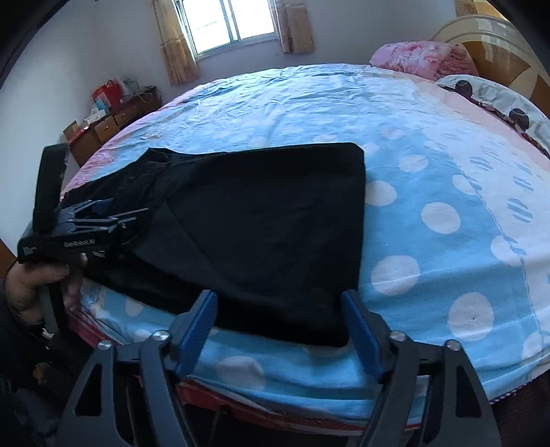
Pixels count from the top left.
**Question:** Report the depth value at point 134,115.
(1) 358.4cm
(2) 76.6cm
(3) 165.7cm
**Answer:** (3) 165.7cm

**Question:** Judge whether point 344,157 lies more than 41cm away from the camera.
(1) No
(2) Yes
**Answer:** (1) No

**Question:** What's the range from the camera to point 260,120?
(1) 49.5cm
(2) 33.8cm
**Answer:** (2) 33.8cm

